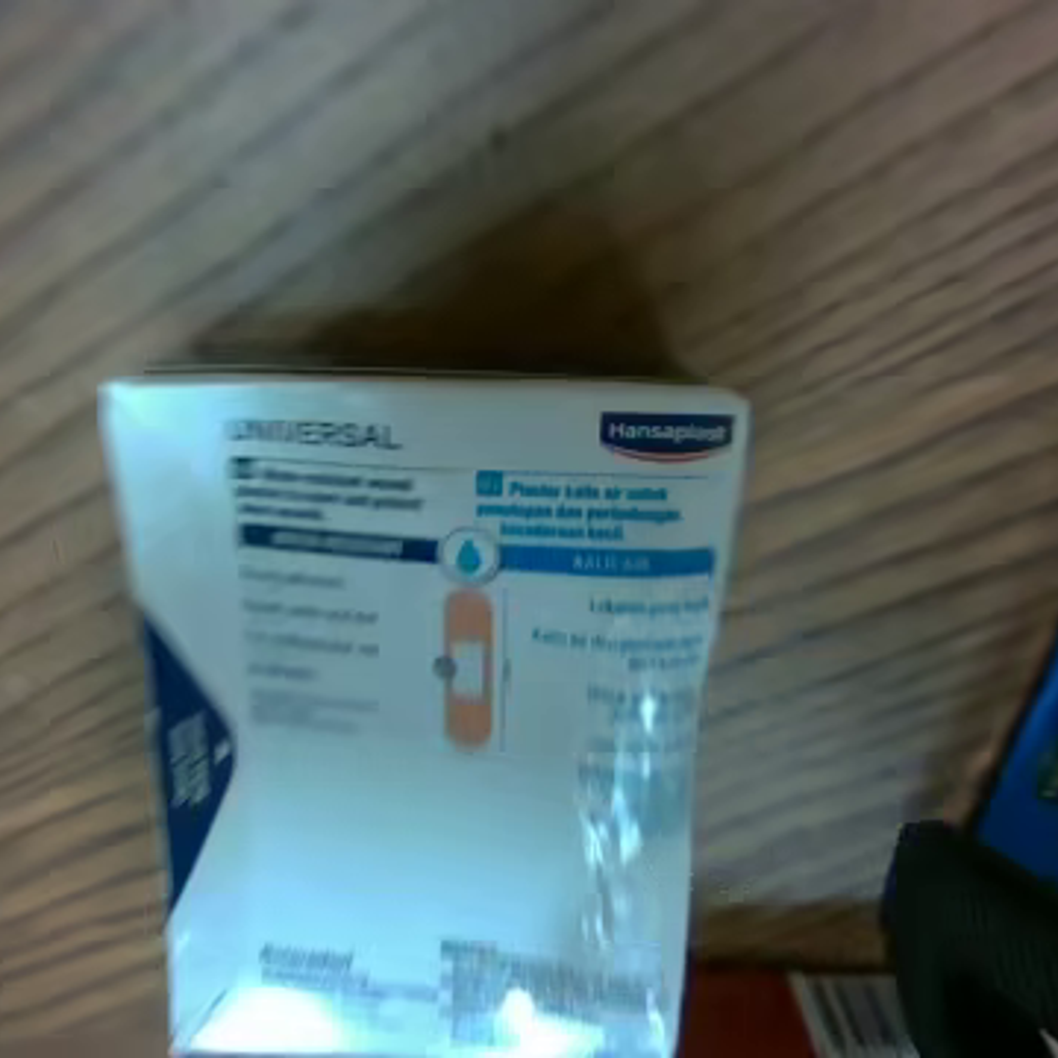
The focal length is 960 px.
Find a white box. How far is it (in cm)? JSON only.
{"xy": [430, 548], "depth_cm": 12.3}
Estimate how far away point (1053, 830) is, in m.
0.156
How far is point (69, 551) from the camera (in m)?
0.166
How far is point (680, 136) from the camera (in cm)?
14.0
